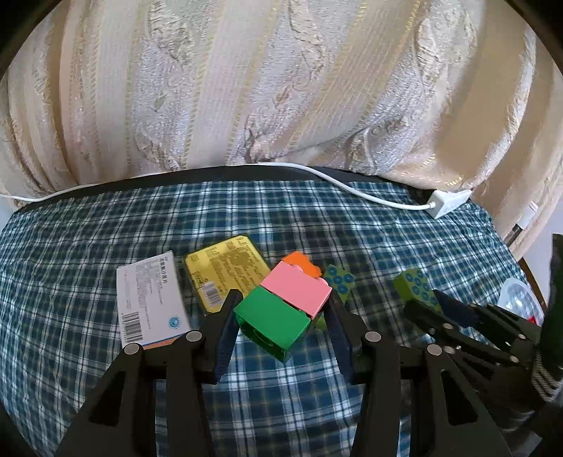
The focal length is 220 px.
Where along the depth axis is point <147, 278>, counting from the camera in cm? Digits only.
16.4

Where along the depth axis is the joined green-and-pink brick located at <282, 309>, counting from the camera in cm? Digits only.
9.6

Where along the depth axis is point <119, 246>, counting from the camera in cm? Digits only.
20.2

